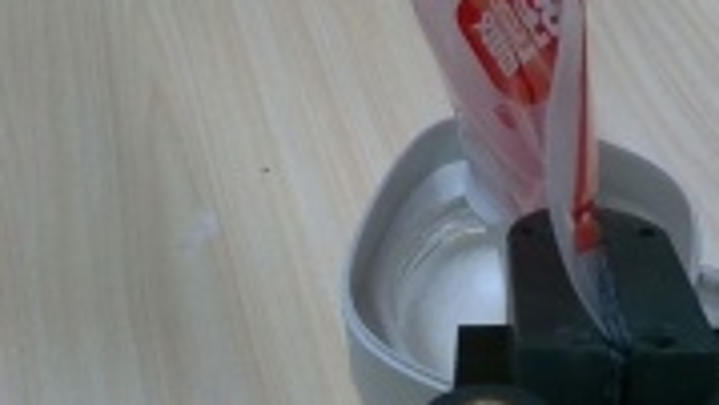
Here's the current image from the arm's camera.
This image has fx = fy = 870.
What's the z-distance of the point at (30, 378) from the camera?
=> Approx. 29.8 centimeters.
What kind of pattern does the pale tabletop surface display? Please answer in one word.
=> Woodgrain
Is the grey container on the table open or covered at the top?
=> Open at the top
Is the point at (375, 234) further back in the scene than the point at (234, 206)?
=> No.
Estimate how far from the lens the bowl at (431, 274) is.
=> Approx. 20.6 centimeters.
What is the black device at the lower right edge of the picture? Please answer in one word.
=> Gripper
